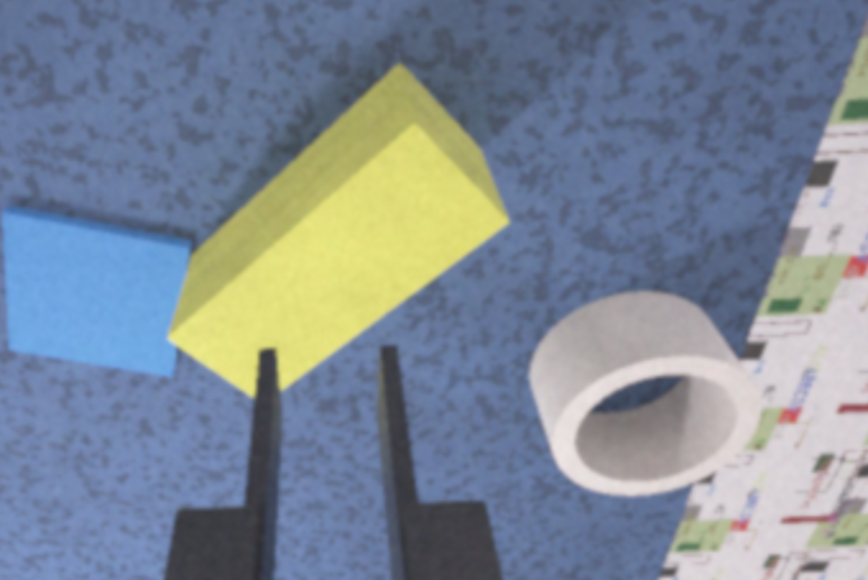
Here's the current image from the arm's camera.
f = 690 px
How far does the hand have to reach forward to get level with the block @ column 338, row 236? 0.095 metres
Teleop here — fingers closer to the tile @ column 93, row 290 or the roll of tape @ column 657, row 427? the tile
whats the distance to point column 305, row 116 from the gripper fingers 0.158 metres
